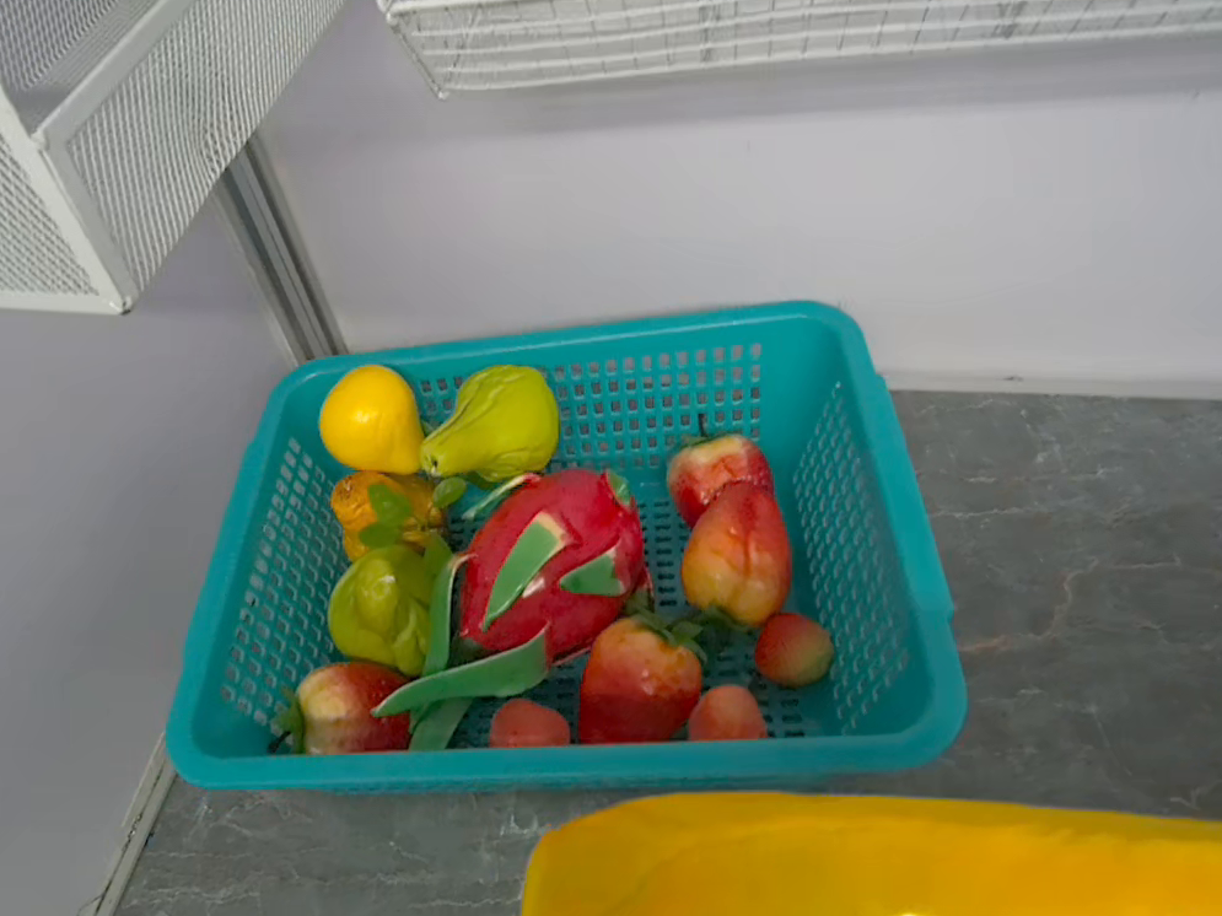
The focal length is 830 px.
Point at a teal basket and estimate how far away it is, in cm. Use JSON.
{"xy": [768, 370], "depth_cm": 49.1}
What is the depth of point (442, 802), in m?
0.45
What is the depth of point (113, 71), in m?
0.26
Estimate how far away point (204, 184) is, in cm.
31.0
